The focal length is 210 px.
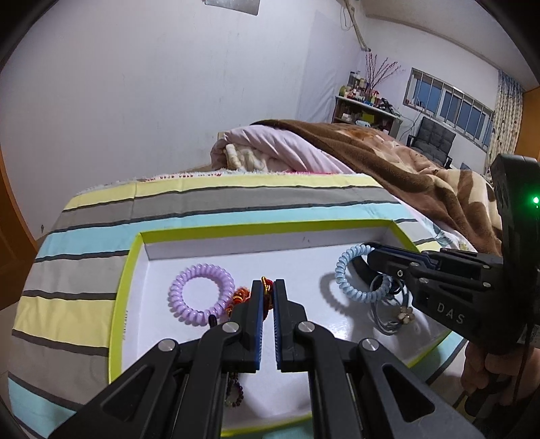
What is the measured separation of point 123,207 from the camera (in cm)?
22.7

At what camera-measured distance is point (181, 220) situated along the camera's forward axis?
8.79 inches

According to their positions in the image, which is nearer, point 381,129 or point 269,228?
point 269,228

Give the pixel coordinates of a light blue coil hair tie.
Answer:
[351, 274]

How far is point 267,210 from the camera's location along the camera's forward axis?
0.850ft

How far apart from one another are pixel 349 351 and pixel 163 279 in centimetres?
15.5

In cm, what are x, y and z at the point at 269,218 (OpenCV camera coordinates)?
(0.3, -1.6, 24.8)

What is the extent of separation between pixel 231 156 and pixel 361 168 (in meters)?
0.385

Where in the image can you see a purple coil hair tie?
(201, 294)

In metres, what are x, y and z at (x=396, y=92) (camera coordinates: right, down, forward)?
(1.522, -1.634, 1.659)

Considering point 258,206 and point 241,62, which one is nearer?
point 258,206

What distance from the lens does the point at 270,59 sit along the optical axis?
3.621ft

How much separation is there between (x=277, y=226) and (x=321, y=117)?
7.129 ft

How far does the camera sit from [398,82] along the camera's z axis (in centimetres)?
157.4

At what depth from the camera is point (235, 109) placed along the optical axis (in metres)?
1.207

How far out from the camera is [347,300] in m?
0.169

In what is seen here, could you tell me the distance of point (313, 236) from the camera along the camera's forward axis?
207 mm

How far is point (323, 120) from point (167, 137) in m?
1.665

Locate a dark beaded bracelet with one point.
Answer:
(235,392)

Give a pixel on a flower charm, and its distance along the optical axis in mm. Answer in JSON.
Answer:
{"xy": [403, 316], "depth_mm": 142}

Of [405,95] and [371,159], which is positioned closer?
[371,159]

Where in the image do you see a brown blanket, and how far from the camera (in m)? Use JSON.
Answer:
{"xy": [405, 159], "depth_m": 0.823}
